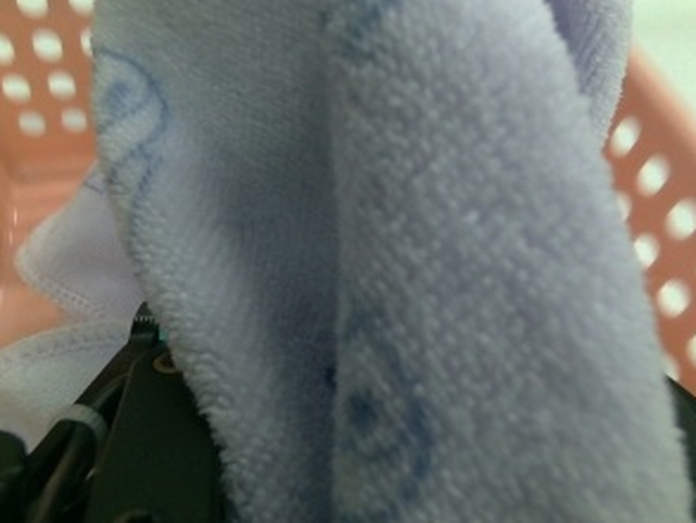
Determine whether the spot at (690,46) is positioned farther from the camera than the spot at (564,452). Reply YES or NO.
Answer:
YES
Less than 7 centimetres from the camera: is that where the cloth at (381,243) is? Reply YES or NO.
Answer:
YES
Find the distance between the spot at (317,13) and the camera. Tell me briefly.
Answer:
About 6.2 centimetres from the camera.
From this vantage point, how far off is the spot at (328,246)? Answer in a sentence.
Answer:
That's 7.2 centimetres.
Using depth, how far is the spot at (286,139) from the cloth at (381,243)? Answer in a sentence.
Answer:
That's roughly 2.3 centimetres.
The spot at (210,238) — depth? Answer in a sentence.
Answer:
It's roughly 7.2 centimetres from the lens.
